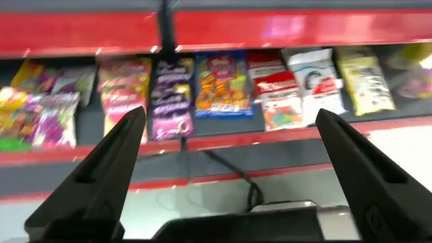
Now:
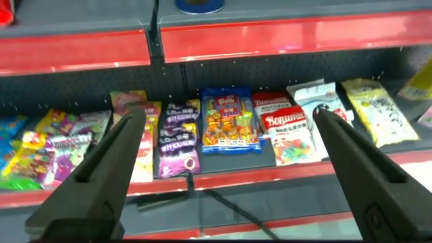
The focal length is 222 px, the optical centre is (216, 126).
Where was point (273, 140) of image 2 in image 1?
[264, 105]
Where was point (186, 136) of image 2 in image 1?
[179, 98]
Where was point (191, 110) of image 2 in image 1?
[183, 70]
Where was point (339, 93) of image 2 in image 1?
[333, 60]
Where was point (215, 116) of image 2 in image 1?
[209, 78]
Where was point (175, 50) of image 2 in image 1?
[188, 37]
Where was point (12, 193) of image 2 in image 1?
[1, 152]
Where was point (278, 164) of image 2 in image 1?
[267, 129]
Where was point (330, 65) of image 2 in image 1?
hidden
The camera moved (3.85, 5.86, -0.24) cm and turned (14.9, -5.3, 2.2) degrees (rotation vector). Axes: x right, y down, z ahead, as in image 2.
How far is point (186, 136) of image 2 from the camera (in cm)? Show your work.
In image 1: (179, 98)
Lens distortion: small
Corrected for the turn = (179, 98) rotated by (-14.9, 5.3, -2.2) degrees = (200, 157)
Shift in y = 157 − 136 = 21 px
Pixels from centre = 157 − 126 = 31 px
Depth = (focal length × move down − pixels from centre × move ahead) ÷ shift = (222 × 5.86 − 31 × (-0.24)) ÷ 21 = (1300.92 − (-7.44)) ÷ 21 = 1308.36 ÷ 21 = 62.3 cm
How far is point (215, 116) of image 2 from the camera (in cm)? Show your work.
In image 1: (209, 78)
Lens distortion: small
Corrected for the turn = (209, 78) rotated by (-14.9, 5.3, -2.2) degrees = (229, 136)
Shift in y = 136 − 116 = 20 px
Pixels from centre = 136 − 126 = 10 px
Depth = (focal length × move down − pixels from centre × move ahead) ÷ shift = (222 × 5.86 − 10 × (-0.24)) ÷ 20 = (1300.92 − (-2.4)) ÷ 20 = 1303.32 ÷ 20 = 65.2 cm
